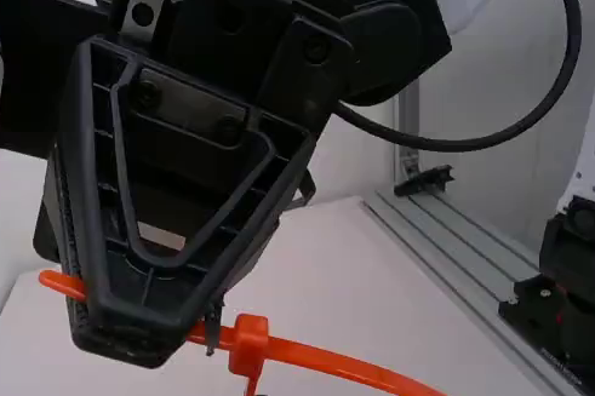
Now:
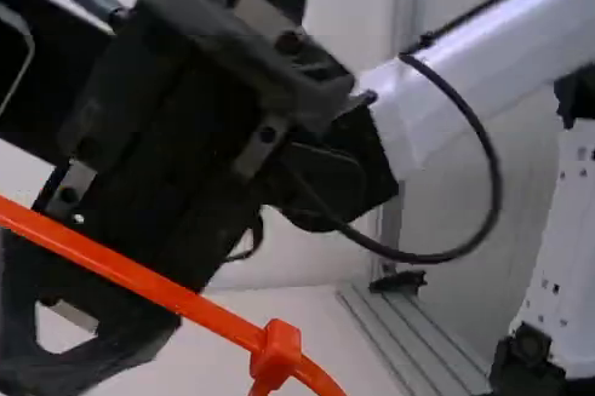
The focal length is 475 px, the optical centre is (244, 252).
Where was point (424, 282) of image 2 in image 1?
[451, 178]
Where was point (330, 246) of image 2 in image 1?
[345, 157]
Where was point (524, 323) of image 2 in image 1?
[576, 197]
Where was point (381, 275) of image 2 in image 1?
[405, 178]
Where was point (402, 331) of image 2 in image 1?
[435, 229]
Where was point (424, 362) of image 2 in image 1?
[462, 257]
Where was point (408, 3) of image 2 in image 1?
out of view
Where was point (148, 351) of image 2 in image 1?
moved
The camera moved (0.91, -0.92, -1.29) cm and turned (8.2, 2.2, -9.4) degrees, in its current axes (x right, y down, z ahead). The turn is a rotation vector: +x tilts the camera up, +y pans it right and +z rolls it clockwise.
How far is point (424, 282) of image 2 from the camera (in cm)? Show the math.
In image 1: (451, 178)
Lens distortion: small
With the camera's turn undone = (451, 178) rotated by (-8.2, -2.2, 9.4) degrees = (432, 279)
Shift in x = 432 - 424 = 8 px, too small to triangulate
Depth ~ 89.4 cm
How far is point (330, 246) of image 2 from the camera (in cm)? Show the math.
In image 1: (345, 157)
Lens distortion: small
With the camera's turn undone = (345, 157) rotated by (-8.2, -2.2, 9.4) degrees = (333, 242)
Shift in y = 242 - 246 = -4 px, too small to triangulate
Depth ~ 96.4 cm
